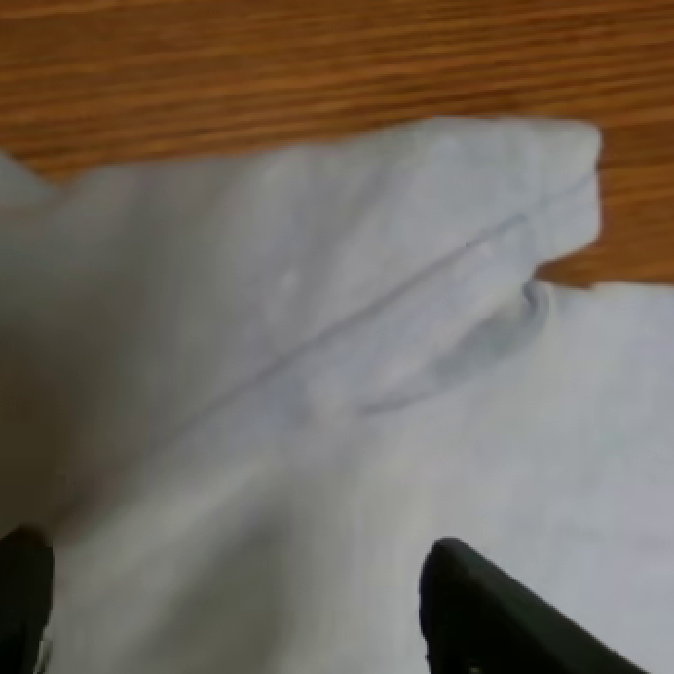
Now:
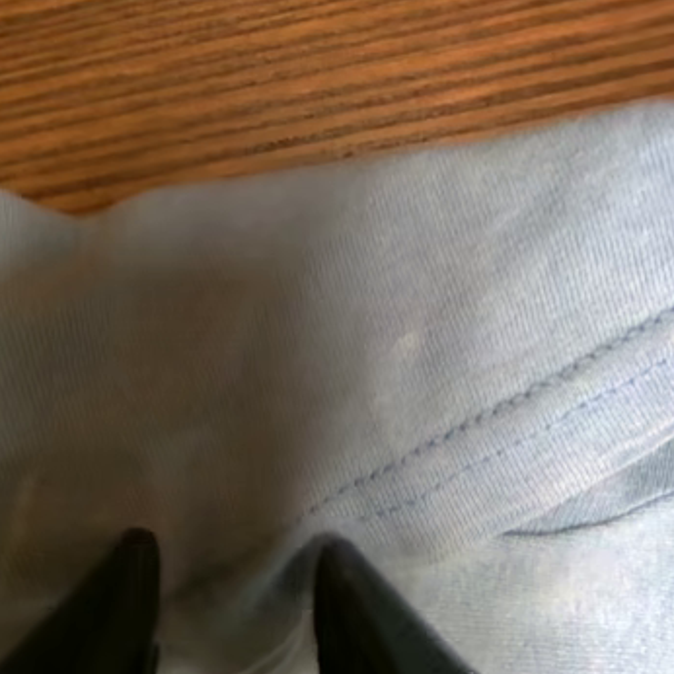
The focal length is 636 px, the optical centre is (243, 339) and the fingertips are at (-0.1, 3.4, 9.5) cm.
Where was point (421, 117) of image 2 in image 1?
[300, 119]
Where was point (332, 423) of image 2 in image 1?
[240, 328]
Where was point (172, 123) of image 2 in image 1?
[120, 111]
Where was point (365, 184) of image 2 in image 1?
[262, 160]
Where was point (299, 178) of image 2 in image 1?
[215, 155]
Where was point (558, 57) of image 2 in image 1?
[389, 86]
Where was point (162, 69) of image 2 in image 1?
[114, 70]
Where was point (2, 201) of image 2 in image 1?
out of view
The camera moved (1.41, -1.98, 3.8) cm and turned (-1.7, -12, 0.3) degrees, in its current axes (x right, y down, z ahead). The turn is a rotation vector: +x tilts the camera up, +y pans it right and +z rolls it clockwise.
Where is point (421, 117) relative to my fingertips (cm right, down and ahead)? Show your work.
Same point in image 1: (300, 119)
Lens distortion: small
With the camera's turn undone = (300, 119) rotated by (1.7, 12, -0.3) degrees = (439, 87)
Shift in y = 87 − 117 = -30 px
Pixels from centre = 87 − 339 = -252 px
Depth = (focal length × move down − pixels from centre × move ahead) ÷ shift = (636 × (-1.98) − (-252) × 3.8) ÷ (-30) = (-1259.28 − (-957.6)) ÷ (-30) = -301.68 ÷ (-30) = 10.1 cm
Right of the camera = (x − centre x) × depth ÷ focal length = (421 − 243) × 10.1 ÷ 636 = 2.8 cm
Down from the camera = (y − centre y) × depth ÷ focal length = (117 − 339) × 10.1 ÷ 636 = -3.5 cm
From the fingertips = (right, down, depth) − fingertips = (2.8, -3.5, 10.1) − (-0.1, 3.4, 9.5) = (2.9, -6.9, 0.6) cm
Is that point where the fingertips would close? no
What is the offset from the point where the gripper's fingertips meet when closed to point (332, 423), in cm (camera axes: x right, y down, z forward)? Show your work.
Same point in image 1: (240, 328)
Lens distortion: small
With the camera's turn undone = (240, 328) rotated by (1.7, 12, -0.3) degrees = (375, 308)
Shift in y = 308 − 423 = -115 px
Pixels from centre = 308 − 339 = -31 px
Depth = (focal length × move down − pixels from centre × move ahead) ÷ shift = (636 × (-1.98) − (-31) × 3.8) ÷ (-115) = (-1259.28 − (-117.8)) ÷ (-115) = -1141.48 ÷ (-115) = 9.9 cm
Right of the camera = (x − centre x) × depth ÷ focal length = (332 − 243) × 9.9 ÷ 636 = 1.4 cm
Down from the camera = (y − centre y) × depth ÷ focal length = (423 − 339) × 9.9 ÷ 636 = 1.3 cm
From the fingertips = (right, down, depth) − fingertips = (1.4, 1.3, 9.9) − (-0.1, 3.4, 9.5) = (1.5, -2.1, 0.4) cm
Is that point where the fingertips would close? maybe
